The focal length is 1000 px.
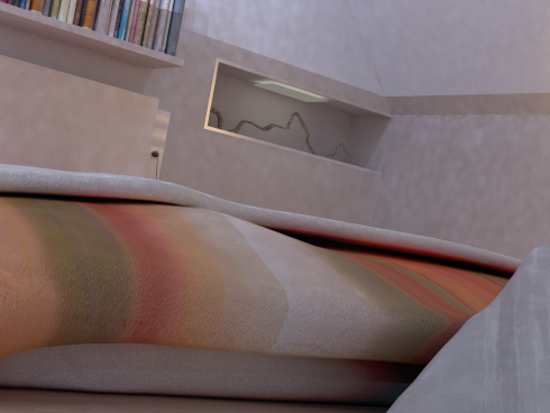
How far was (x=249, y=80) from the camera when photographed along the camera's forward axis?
454 cm

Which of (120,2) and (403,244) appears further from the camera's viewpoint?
(120,2)

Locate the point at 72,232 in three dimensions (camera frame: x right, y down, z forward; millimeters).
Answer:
(-130, 17, 652)

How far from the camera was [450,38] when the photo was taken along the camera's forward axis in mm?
4188

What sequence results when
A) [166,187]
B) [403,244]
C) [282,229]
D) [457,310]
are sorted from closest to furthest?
[166,187] → [457,310] → [282,229] → [403,244]

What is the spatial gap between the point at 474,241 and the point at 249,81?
1.26 meters

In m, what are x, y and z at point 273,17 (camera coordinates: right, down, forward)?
(0.00, -0.81, 4.32)

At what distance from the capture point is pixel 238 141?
4.25m

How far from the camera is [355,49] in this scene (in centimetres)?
460

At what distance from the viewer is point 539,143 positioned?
404 cm

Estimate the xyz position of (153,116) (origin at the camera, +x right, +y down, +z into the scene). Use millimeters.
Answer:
(-466, -347, 3883)

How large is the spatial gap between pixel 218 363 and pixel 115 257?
14 cm

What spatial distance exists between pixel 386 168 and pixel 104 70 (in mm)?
1507

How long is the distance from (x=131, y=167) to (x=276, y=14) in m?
1.00

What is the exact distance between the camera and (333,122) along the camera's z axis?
4.95 metres

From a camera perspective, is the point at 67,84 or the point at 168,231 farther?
the point at 67,84

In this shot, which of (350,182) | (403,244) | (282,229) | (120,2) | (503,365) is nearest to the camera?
(503,365)

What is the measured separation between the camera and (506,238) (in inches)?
161

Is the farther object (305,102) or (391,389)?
(305,102)

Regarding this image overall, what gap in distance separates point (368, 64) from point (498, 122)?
74cm

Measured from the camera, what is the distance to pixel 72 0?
3.56 meters

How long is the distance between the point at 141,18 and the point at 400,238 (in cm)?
288

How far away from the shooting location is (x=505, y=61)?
4.03m
